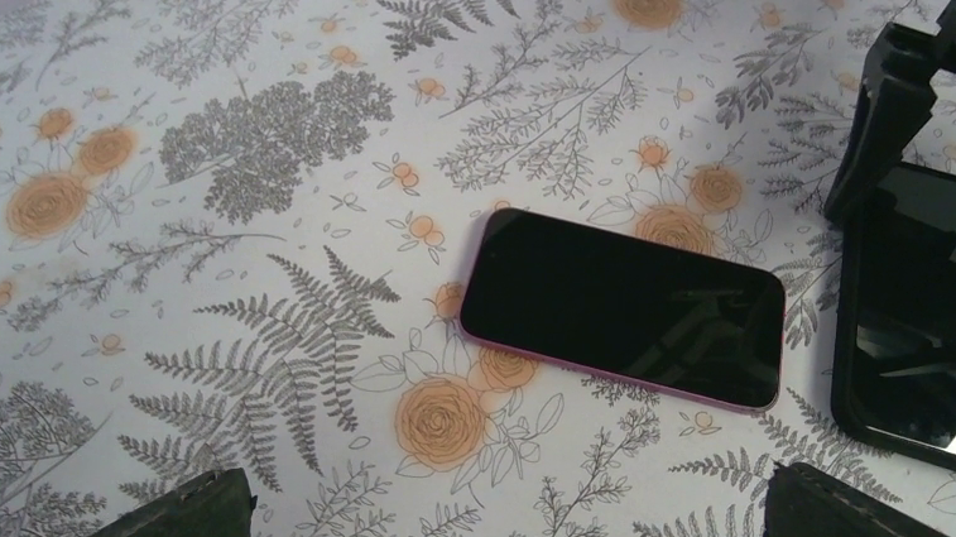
Measured left/right from the fingertips, the black phone case near [845, 416] sits 5.9 inches right.
Counting only the direction the gripper points, the black phone case near [845, 416] is ahead of the jaw tips by 4.9 inches.
